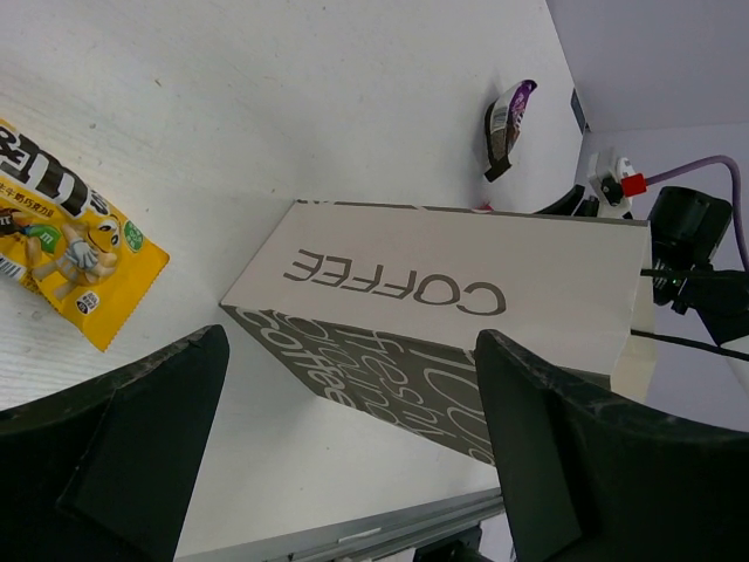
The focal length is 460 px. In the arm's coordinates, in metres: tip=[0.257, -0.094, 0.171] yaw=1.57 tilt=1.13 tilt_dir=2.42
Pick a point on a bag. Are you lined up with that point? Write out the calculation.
Bag: pixel (370, 299)
Spot straight below the gripper: (137, 297)
Error right in the image ~ 0.080 m
Error up in the image ~ -0.003 m
Image right, in the arm's axes = (cos(yaw), sin(yaw)) = (cos(1.57), sin(1.57)) = (0.001, 1.000)
Image up, in the arm's axes = (-sin(yaw), cos(yaw)) = (-1.000, 0.001)
Move = error right * image right + error up * image up = 0.080 * (0.001, 1.000) + (-0.003) * (-1.000, 0.001) = (0.003, 0.080) m
New position = tip + move = (0.257, -0.094) + (0.003, 0.080) = (0.260, -0.014) m
Distance to move = sqrt(0.003**2 + 0.080**2) = 0.080 m
Lined up (within 0.02 m)? 0.080 >= 0.02, so no
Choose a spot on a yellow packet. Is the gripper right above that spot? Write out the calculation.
Yellow packet: pixel (71, 246)
Spot straight below the gripper: (137, 297)
Error right in the image ~ -0.029 m
Error up in the image ~ 0.027 m
Image right, in the arm's axes = (cos(yaw), sin(yaw)) = (cos(1.57), sin(1.57)) = (0.001, 1.000)
Image up, in the arm's axes = (-sin(yaw), cos(yaw)) = (-1.000, 0.001)
Move = error right * image right + error up * image up = -0.029 * (0.001, 1.000) + 0.027 * (-1.000, 0.001) = (-0.027, -0.029) m
New position = tip + move = (0.257, -0.094) + (-0.027, -0.029) = (0.230, -0.123) m
Distance to move = sqrt((-0.027)**2 + (-0.029)**2) = 0.040 m
Lined up (within 0.02 m)? 0.040 >= 0.02, so no
